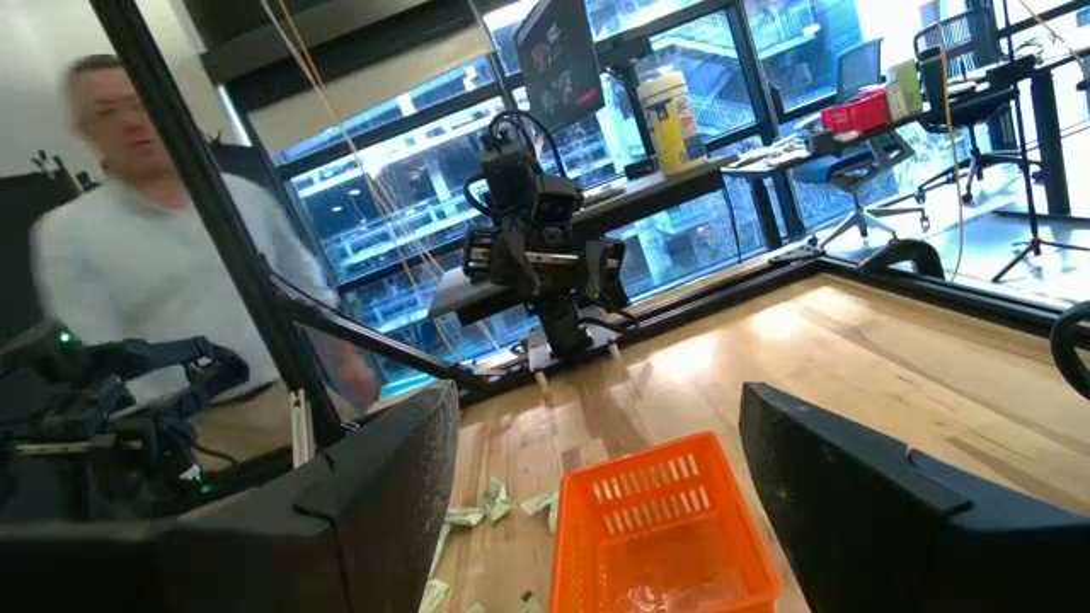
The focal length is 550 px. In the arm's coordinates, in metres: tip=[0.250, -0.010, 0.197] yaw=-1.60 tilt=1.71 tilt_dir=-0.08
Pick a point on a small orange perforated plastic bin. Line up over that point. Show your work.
Small orange perforated plastic bin: at (659, 547)
Where the gripper would land: below the picture
Error right in the picture ~ -0.011 m
Error up in the picture ~ 0.222 m
Picture right, in the arm's axes = (cos(yaw), sin(yaw)) = (cos(-1.60), sin(-1.60)) = (-0.029, -1.000)
Picture up, in the arm's axes = (-sin(yaw), cos(yaw)) = (1.000, -0.029)
Move = error right * picture right + error up * picture up = -0.011 * (-0.029, -1.000) + 0.222 * (1.000, -0.029) = (0.222, 0.005) m
Goal = tip + move = (0.250, -0.010) + (0.222, 0.005) = (0.472, -0.005) m
Length of the move = sqrt(0.222**2 + 0.005**2) = 0.222 m
Lined up before moving (within 0.02 m)? 0.222 >= 0.02, so no
